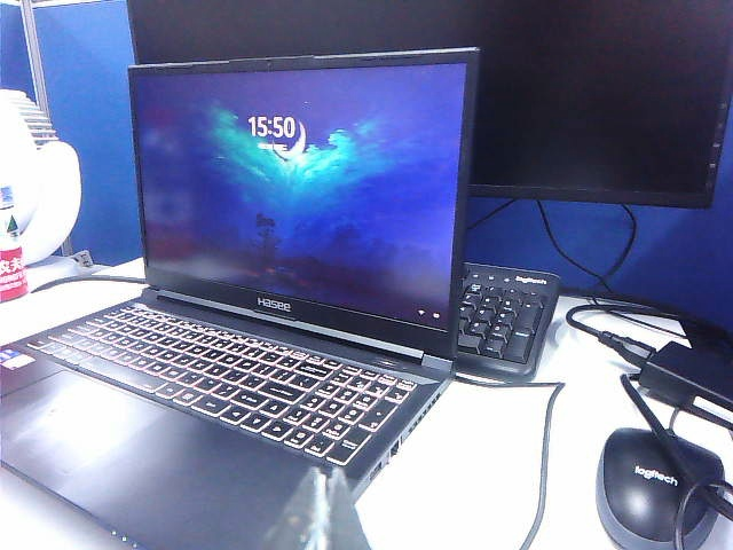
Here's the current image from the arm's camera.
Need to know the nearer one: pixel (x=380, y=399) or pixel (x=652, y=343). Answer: pixel (x=380, y=399)
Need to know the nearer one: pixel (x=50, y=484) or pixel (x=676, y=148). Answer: pixel (x=50, y=484)
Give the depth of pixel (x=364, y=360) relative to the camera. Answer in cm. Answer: 43.0
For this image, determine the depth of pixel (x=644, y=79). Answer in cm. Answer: 44.3
